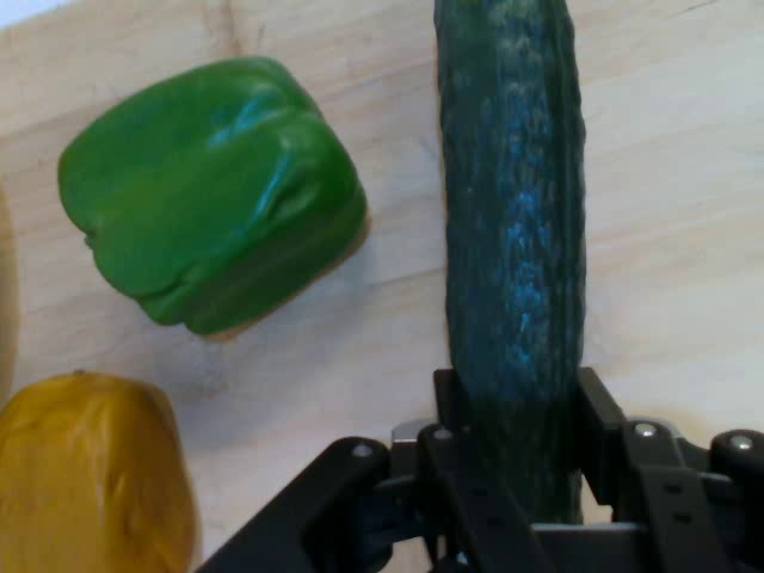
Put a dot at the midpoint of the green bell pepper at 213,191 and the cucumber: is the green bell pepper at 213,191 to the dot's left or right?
left
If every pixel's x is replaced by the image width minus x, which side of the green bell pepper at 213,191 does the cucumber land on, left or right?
left
